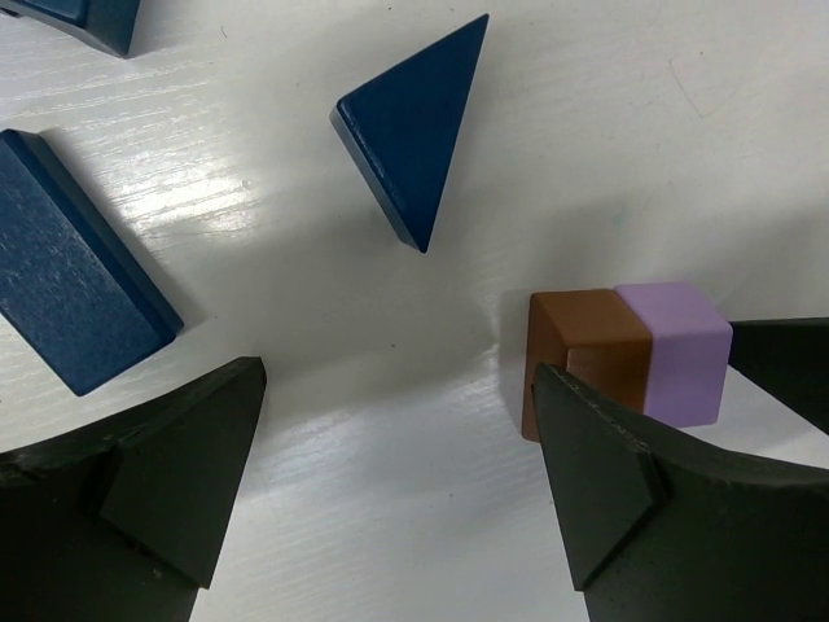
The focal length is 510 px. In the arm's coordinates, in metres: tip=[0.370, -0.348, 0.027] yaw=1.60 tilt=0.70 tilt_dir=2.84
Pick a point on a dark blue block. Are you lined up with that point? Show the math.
Dark blue block: pixel (79, 298)
Spot straight below the gripper: (385, 360)
Offset right in the picture: about -0.078 m
Offset up in the picture: about 0.025 m
Picture right, in the arm's axes = (cos(yaw), sin(yaw)) = (cos(1.60), sin(1.60)) = (-0.029, 1.000)
Picture up, in the arm's axes = (-sin(yaw), cos(yaw)) = (-1.000, -0.029)
Move = offset right * picture right + offset up * picture up = -0.078 * (-0.029, 1.000) + 0.025 * (-1.000, -0.029) = (-0.023, -0.079) m
New position = tip + move = (0.370, -0.348) + (-0.023, -0.079) = (0.347, -0.427) m
Length of the move = sqrt((-0.023)^2 + (-0.079)^2) = 0.082 m
Lined up (within 0.02 m)? 0.082 >= 0.02, so no
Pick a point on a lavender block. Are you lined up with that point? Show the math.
Lavender block: pixel (692, 336)
Spot straight below the gripper: (385, 360)
Offset right in the picture: about 0.091 m
Offset up in the picture: about 0.008 m
Picture right, in the arm's axes = (cos(yaw), sin(yaw)) = (cos(1.60), sin(1.60)) = (-0.029, 1.000)
Picture up, in the arm's axes = (-sin(yaw), cos(yaw)) = (-1.000, -0.029)
Move = offset right * picture right + offset up * picture up = 0.091 * (-0.029, 1.000) + 0.008 * (-1.000, -0.029) = (-0.011, 0.091) m
New position = tip + move = (0.370, -0.348) + (-0.011, 0.091) = (0.359, -0.257) m
Length of the move = sqrt((-0.011)^2 + 0.091^2) = 0.092 m
Lined up (within 0.02 m)? 0.092 >= 0.02, so no
